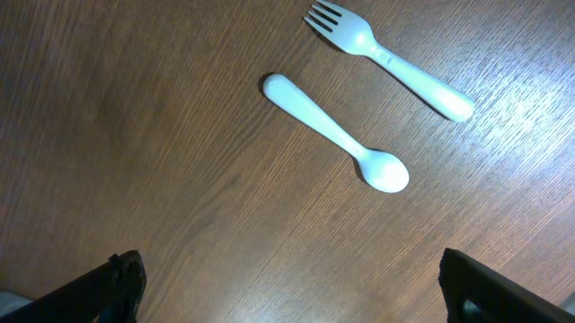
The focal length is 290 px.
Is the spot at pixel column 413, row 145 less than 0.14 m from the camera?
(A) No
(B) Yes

(A)

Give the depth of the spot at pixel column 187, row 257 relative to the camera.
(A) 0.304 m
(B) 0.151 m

(A)

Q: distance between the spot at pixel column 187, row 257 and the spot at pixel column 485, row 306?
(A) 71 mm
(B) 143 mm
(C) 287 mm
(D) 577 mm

(C)

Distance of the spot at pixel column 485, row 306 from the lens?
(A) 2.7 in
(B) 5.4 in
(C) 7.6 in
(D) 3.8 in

(A)

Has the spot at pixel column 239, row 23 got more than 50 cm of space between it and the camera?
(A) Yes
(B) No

(B)

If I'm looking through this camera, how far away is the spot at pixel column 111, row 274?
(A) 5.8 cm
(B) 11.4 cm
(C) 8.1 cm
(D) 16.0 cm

(C)

